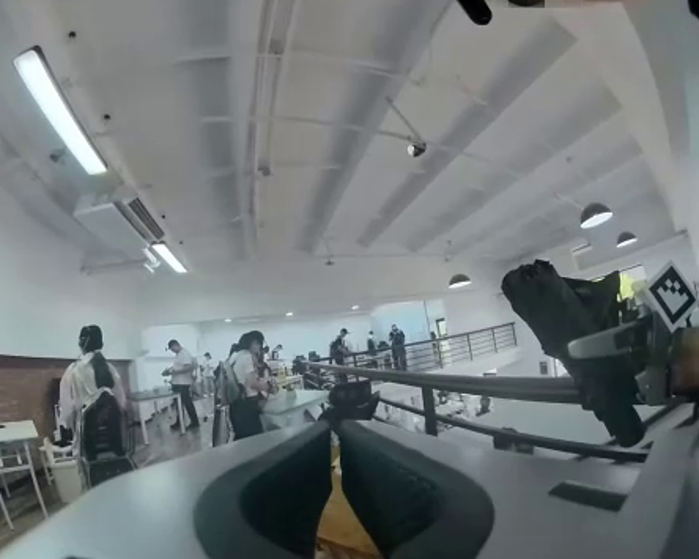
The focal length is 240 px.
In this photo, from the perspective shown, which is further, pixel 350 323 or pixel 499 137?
pixel 350 323

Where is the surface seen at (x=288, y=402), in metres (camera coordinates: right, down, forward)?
(-0.569, 1.164, 2.018)

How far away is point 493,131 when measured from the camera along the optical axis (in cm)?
268.9

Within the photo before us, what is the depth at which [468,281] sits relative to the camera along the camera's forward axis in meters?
4.786

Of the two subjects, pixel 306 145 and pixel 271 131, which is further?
pixel 306 145

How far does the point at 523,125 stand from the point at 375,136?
2.073 metres

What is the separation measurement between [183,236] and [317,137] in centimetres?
270.4

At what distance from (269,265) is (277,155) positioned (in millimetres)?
2895

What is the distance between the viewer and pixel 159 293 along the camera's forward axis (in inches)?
166.04

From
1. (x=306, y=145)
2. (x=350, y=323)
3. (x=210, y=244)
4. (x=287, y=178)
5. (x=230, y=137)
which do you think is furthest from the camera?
(x=350, y=323)

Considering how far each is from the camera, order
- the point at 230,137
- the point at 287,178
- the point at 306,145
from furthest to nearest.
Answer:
the point at 287,178 > the point at 306,145 > the point at 230,137

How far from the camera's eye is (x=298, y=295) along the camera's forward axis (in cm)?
510.8

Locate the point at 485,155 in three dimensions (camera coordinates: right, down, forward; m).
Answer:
(2.014, -1.869, 3.142)

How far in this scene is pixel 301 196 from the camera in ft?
11.432

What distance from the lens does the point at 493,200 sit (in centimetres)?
424.8

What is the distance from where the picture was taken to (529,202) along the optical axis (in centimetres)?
431.8

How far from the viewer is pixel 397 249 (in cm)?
577.8

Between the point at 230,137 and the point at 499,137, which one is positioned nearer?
the point at 230,137

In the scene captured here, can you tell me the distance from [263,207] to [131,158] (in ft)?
6.275

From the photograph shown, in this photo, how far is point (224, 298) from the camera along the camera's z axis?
4662 millimetres

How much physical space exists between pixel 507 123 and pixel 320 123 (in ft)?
8.320

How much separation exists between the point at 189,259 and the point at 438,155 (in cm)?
475.0

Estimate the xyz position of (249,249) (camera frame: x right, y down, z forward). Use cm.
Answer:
(-192.8, -61.2, 438.4)
